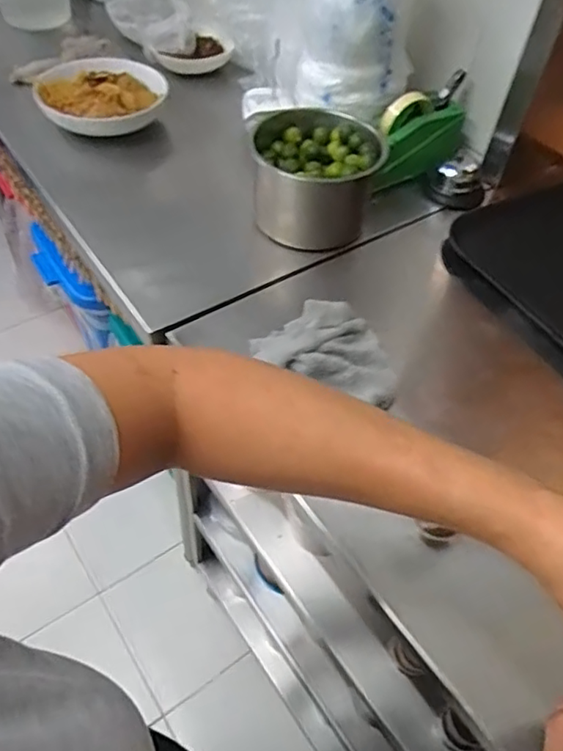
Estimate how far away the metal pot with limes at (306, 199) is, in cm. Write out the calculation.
Edges: (315, 107), (315, 251)
Real size: about 20.1 cm
Size in the image = 251 - 107 = 144 px
Focal length: about 590 px
Depth = focal length * real size / size in the image = 590 * 20.1 / 144 = 82.4 cm
